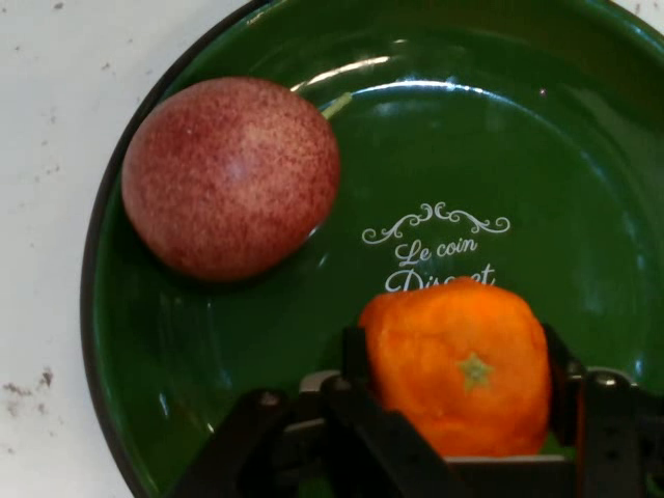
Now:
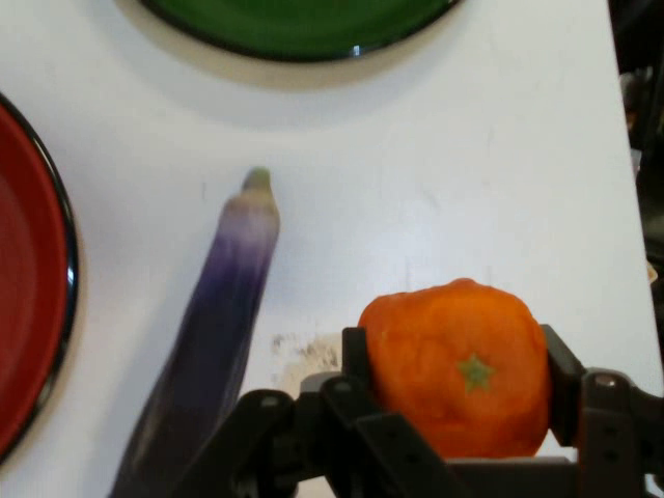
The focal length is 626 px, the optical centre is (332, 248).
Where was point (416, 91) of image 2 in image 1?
out of view
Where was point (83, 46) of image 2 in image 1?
out of view
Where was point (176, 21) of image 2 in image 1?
out of view
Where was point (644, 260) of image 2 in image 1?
out of view
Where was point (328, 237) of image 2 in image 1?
out of view
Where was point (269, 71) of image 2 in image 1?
out of view
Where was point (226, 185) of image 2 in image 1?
out of view
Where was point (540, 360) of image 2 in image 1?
moved
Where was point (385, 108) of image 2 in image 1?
out of view
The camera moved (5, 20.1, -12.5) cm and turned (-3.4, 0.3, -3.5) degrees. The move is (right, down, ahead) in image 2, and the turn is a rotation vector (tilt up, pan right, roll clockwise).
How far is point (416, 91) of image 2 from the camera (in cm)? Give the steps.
Match in image 1: out of view, so can't triangulate
Estimated depth: about 34.1 cm
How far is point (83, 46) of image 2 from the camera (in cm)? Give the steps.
Match in image 1: out of view, so can't triangulate
Estimated depth: about 33.8 cm
